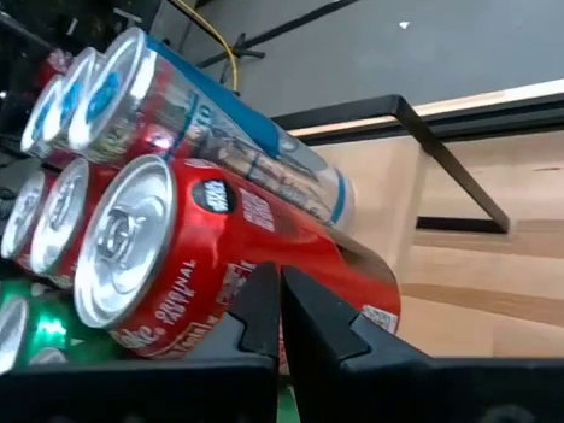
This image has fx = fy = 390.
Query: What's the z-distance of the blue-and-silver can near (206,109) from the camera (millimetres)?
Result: ~149 mm.
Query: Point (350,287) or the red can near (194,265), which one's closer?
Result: The red can near (194,265).
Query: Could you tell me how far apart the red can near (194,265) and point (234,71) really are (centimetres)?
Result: ~244.2 cm.
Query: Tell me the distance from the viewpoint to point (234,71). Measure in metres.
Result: ~2.372 m.
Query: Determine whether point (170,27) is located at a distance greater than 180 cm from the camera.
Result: Yes.
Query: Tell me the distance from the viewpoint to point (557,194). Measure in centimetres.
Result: ~29.1 cm.
